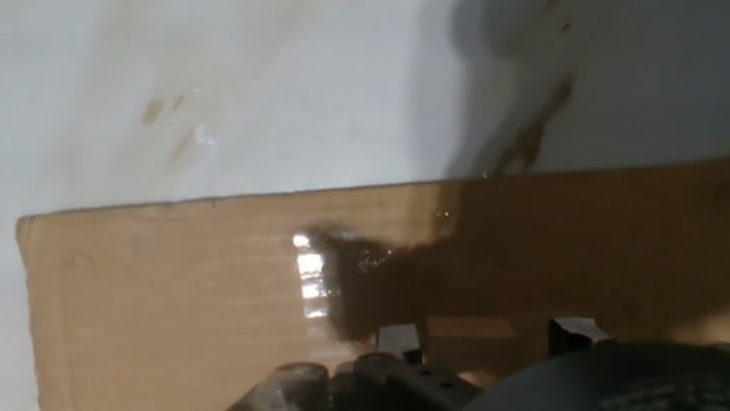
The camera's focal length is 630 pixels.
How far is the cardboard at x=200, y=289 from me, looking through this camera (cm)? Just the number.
24.3
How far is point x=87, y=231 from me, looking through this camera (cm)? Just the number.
24.3
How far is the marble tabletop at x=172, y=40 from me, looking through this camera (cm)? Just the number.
23.8
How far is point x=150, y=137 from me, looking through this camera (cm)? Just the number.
24.1
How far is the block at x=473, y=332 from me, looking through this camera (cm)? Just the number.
23.0
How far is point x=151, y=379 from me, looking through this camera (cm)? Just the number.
24.5
